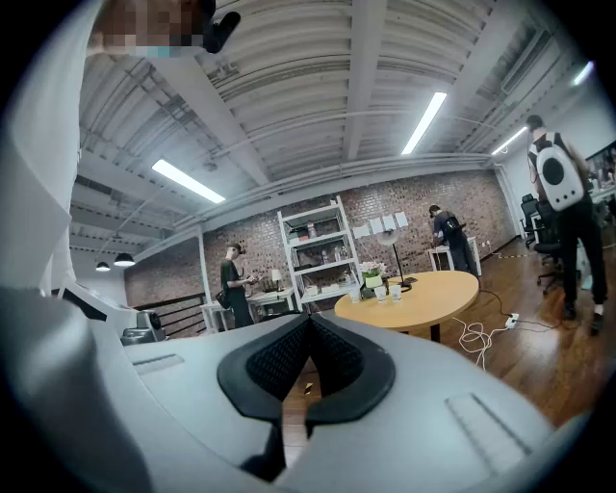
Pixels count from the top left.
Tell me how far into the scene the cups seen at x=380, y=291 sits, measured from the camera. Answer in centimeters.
The depth is 81.8 centimeters.
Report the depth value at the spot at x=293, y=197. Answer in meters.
About 2.836 meters from the camera.
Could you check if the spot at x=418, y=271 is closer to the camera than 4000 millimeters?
Yep.
